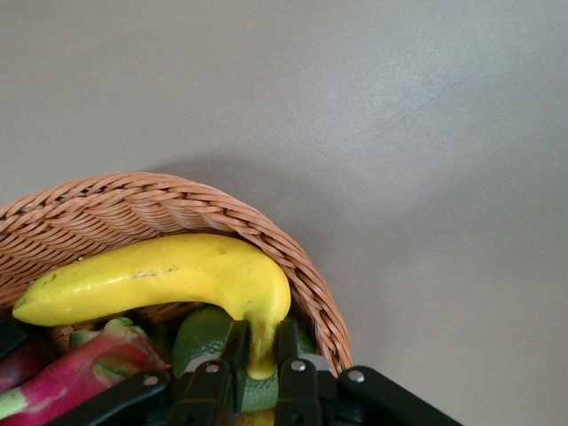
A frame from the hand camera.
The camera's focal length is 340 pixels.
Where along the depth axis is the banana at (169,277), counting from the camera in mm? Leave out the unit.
175

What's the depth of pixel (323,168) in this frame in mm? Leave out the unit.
250

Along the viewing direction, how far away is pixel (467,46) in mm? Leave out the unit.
240

